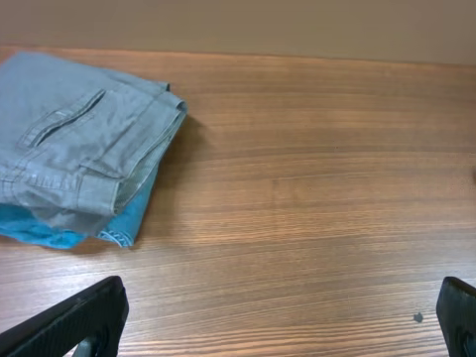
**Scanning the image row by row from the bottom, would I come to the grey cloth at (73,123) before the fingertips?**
no

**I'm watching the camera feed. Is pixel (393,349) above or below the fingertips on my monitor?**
below

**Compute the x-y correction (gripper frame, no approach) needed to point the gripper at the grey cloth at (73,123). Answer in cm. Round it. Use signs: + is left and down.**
+26, +4

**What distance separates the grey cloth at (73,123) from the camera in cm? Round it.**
39

